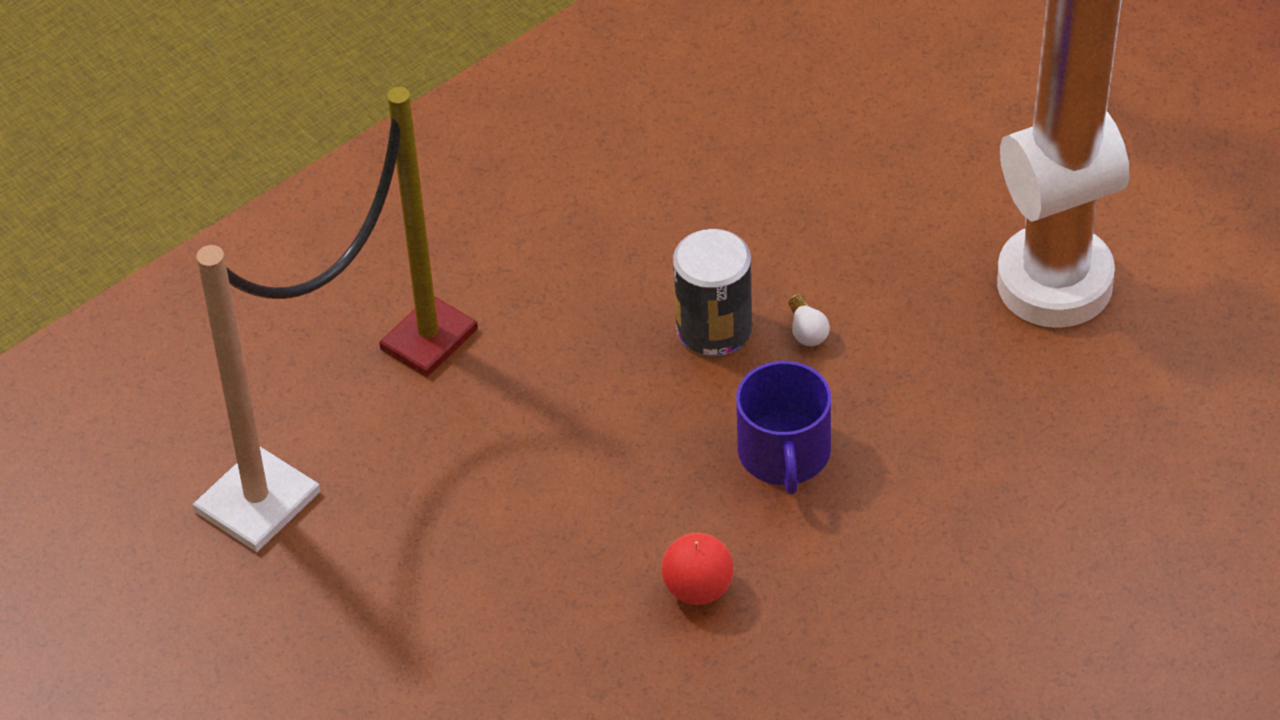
**Question:** Determine whether pixel (61,129) or the mug at (784,423) is closer to the camera.
**Answer:** mug at (784,423)

**Question:** The mug at (784,423) from the can at (713,292), distance, in meters?
**Answer:** 0.14

**Question:** Would you say the can at (713,292) sits under 8 m away from the camera? Answer yes or no.
**Answer:** Yes.

**Question:** Report the depth value at the bulb at (808,322). [meters]
**Answer:** 3.52

**Question:** Depth reading at pixel (717,590), in meters?
**Answer:** 3.32

